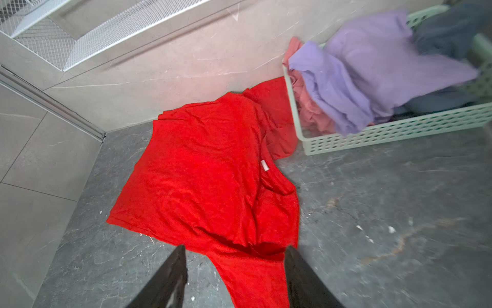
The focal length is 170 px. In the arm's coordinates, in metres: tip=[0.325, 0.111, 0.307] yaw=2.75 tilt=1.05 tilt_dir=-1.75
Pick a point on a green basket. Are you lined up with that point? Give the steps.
Green basket: pixel (359, 139)
Where the gripper would land, going straight down: (285, 261)
Error right in the image ≈ 0.181 m
Error up in the image ≈ 0.197 m
Image right, in the arm's axes = (cos(yaw), sin(yaw)) = (cos(2.75), sin(2.75)) = (-0.924, 0.382)
Image up, in the arm's axes = (-sin(yaw), cos(yaw)) = (-0.382, -0.924)
Move = error right * image right + error up * image up = 0.181 * (-0.924, 0.382) + 0.197 * (-0.382, -0.924) = (-0.242, -0.113) m
Target = tip + move = (0.325, 0.111) + (-0.242, -0.113) = (0.083, -0.002) m
Length of the move = sqrt((-0.242)^2 + (-0.113)^2) = 0.267 m
Lined up (within 0.02 m)? 0.267 >= 0.02, so no
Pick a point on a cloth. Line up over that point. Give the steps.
Cloth: pixel (200, 197)
Where the gripper would land, going straight down: (285, 261)
Error right in the image ≈ -0.199 m
Error up in the image ≈ 0.141 m
Image right, in the arm's axes = (cos(yaw), sin(yaw)) = (cos(2.75), sin(2.75)) = (-0.924, 0.382)
Image up, in the arm's axes = (-sin(yaw), cos(yaw)) = (-0.382, -0.924)
Move = error right * image right + error up * image up = -0.199 * (-0.924, 0.382) + 0.141 * (-0.382, -0.924) = (0.130, -0.206) m
Target = tip + move = (0.325, 0.111) + (0.130, -0.206) = (0.455, -0.095) m
Length of the move = sqrt(0.130^2 + (-0.206)^2) = 0.244 m
Lined up to begin with (within 0.02 m)? 0.244 >= 0.02, so no
